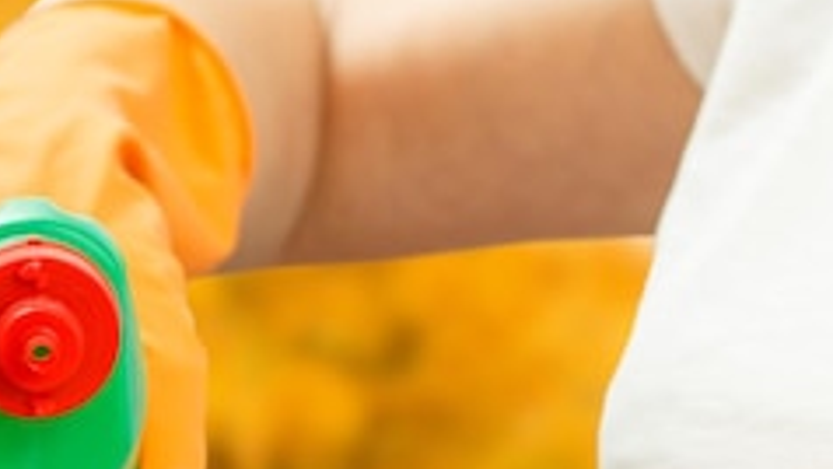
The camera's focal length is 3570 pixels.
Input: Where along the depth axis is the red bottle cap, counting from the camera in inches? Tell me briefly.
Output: I'd say 31.7 inches.
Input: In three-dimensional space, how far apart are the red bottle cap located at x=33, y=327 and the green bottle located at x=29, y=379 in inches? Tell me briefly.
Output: That's roughly 0.5 inches.
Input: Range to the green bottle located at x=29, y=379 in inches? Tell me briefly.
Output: Depth: 31.8 inches.
